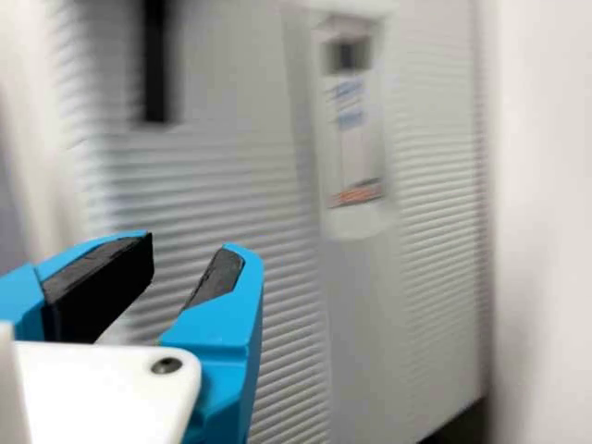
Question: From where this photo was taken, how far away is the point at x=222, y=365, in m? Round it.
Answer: 0.07 m

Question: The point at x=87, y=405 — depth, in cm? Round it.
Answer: 6 cm

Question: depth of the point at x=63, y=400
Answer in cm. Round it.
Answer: 6 cm

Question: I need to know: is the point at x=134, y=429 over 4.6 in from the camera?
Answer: no

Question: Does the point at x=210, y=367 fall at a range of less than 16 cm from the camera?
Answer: yes

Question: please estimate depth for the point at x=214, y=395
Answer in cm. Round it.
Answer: 7 cm

